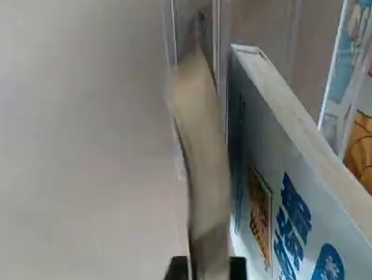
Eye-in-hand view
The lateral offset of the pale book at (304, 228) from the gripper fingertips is 1.6 in right.
